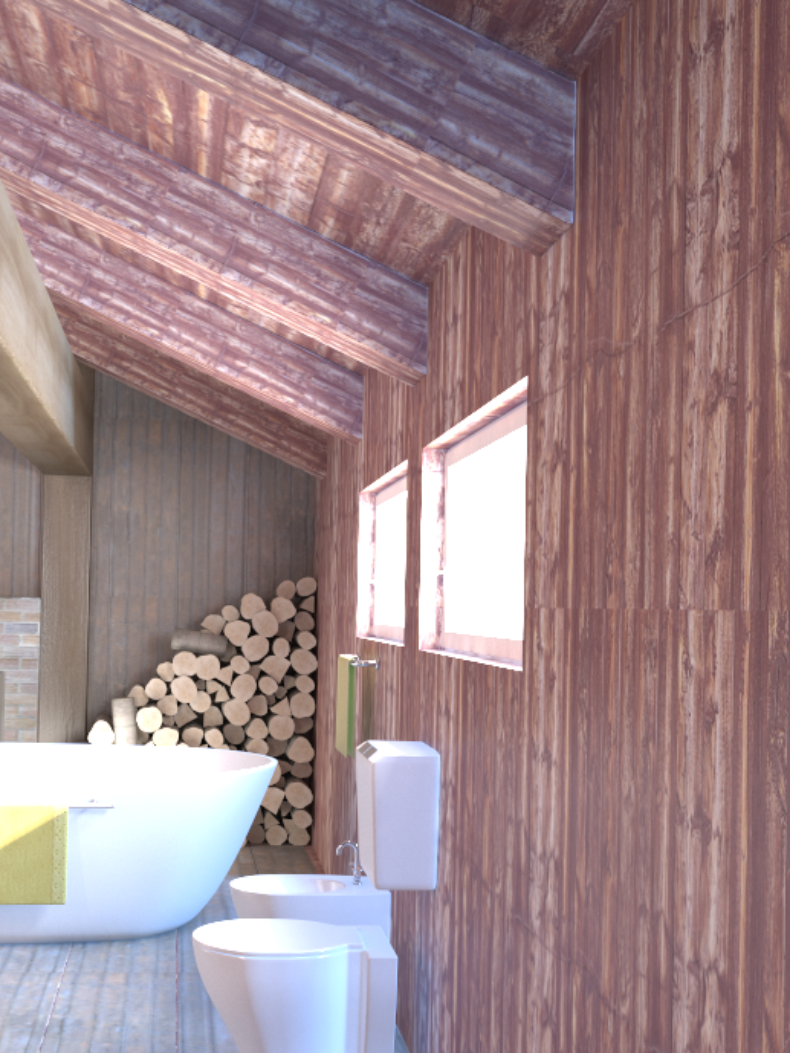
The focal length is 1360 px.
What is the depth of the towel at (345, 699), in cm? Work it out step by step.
Edges: (348, 653), (343, 755)
Physical size ≈ 37.7 cm
Apparent size = √((348 - 343)² + (755 - 653)²) = 102 px
Depth = focal length × physical size / apparent size = 1360 × 37.7 / 102 = 502.7 cm
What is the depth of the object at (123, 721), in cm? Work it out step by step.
Edges: (122, 697), (126, 744)
Physical size ≈ 24.7 cm
Apparent size = √((126 - 122)² + (744 - 697)²) = 47 px
Depth = focal length × physical size / apparent size = 1360 × 24.7 / 47 = 714.7 cm
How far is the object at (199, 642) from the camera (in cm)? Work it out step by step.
Edges: (171, 639), (229, 647)
Physical size ≈ 31.6 cm
Apparent size = √((229 - 171)² + (647 - 639)²) = 59 px
Depth = focal length × physical size / apparent size = 1360 × 31.6 / 59 = 728.4 cm
